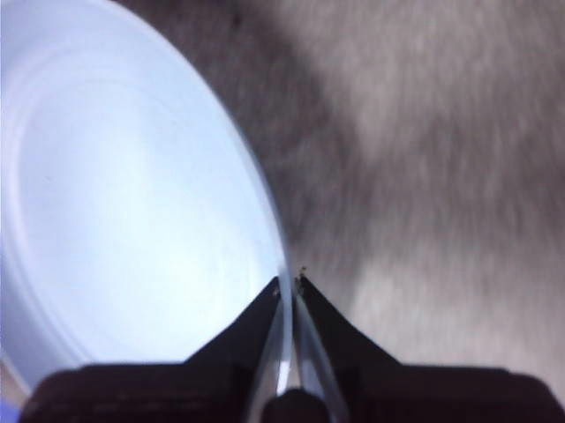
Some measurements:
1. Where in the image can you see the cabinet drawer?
not in the image
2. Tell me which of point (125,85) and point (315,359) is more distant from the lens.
point (125,85)
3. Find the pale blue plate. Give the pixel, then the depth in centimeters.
(133,203), 17.0 cm
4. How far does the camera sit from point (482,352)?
13.5 cm
